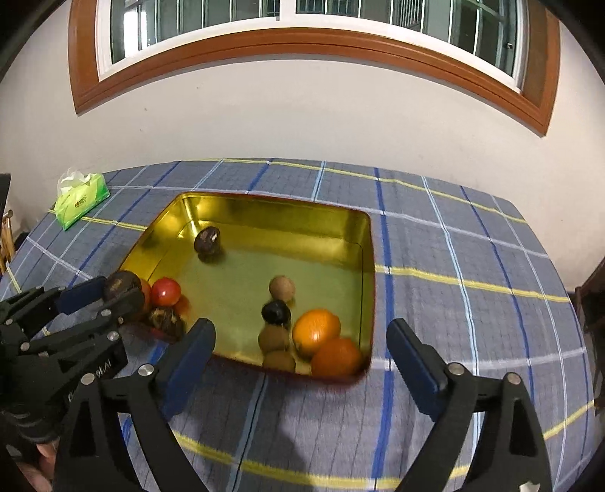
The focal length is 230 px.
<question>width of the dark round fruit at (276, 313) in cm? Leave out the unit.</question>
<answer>2.4</answer>
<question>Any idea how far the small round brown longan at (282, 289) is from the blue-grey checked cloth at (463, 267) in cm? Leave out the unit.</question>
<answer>24.0</answer>
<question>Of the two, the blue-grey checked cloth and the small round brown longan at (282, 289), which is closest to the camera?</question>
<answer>small round brown longan</answer>
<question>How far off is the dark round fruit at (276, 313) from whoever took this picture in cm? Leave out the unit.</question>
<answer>18.7</answer>
